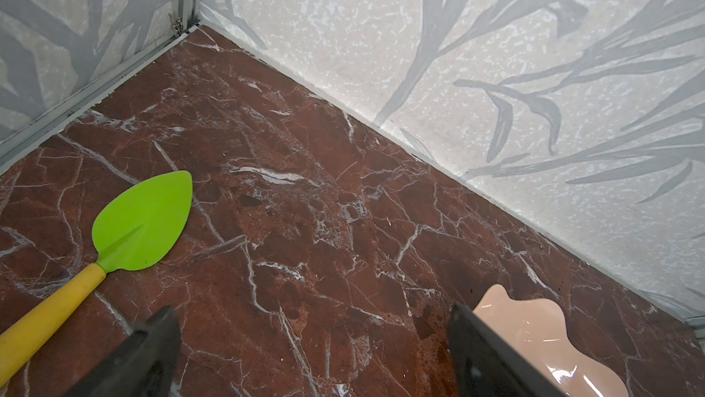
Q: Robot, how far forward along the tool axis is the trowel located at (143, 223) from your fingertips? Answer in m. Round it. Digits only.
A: 0.17
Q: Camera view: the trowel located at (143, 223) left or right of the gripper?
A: left
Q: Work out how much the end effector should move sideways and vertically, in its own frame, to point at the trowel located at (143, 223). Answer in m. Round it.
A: left by 0.16, then down by 0.09
